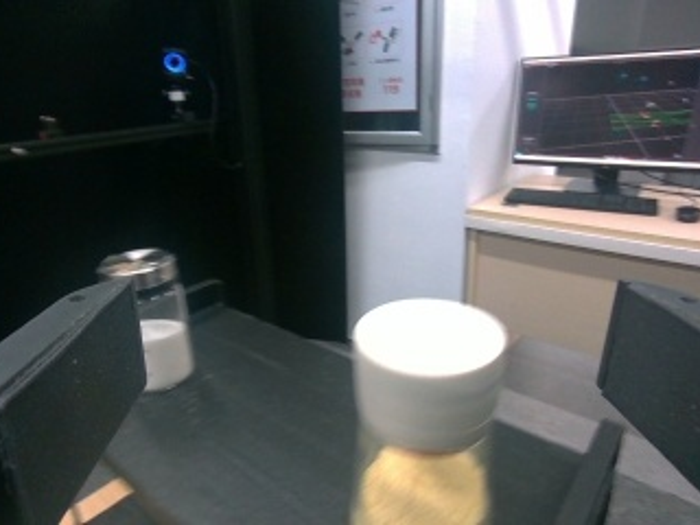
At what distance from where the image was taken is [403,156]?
1700 mm

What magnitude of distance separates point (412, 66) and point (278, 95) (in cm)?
46.0

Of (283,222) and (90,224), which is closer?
(90,224)

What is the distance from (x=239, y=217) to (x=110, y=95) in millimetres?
572

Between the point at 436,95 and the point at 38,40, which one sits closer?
the point at 38,40

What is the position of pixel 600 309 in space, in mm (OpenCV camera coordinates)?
(811, 153, 1579)

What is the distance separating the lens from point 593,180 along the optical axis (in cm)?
177.6

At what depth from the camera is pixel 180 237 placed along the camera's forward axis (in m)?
1.567

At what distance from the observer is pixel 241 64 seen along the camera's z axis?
1543mm

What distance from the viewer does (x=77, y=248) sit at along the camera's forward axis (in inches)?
51.70

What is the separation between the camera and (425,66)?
1521mm

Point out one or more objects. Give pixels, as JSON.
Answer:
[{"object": "white-lidded jar", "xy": [427, 379]}]

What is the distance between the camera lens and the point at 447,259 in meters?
1.731

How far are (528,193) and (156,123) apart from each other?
1273 millimetres

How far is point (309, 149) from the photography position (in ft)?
5.620

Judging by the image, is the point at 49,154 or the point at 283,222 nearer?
the point at 49,154

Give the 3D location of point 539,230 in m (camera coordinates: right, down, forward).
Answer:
(0.605, -0.102, 1.554)

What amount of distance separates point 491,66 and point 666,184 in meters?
0.764
